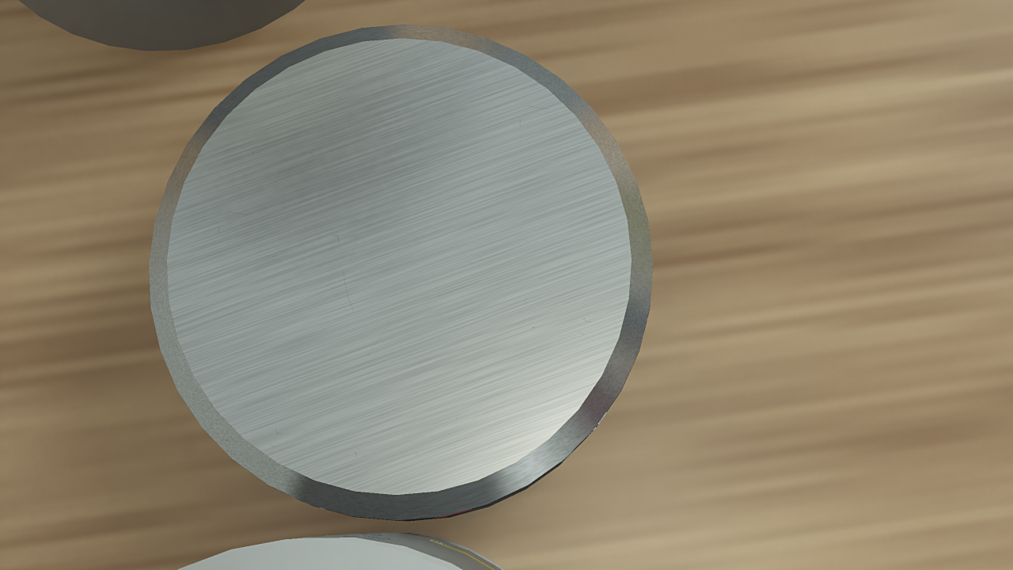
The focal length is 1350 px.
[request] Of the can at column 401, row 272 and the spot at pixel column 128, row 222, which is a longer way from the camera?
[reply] The spot at pixel column 128, row 222
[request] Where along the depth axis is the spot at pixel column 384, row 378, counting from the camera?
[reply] 22.1 centimeters
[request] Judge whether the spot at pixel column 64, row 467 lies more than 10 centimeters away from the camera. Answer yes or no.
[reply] Yes
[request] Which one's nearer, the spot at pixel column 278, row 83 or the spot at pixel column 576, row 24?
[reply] The spot at pixel column 278, row 83
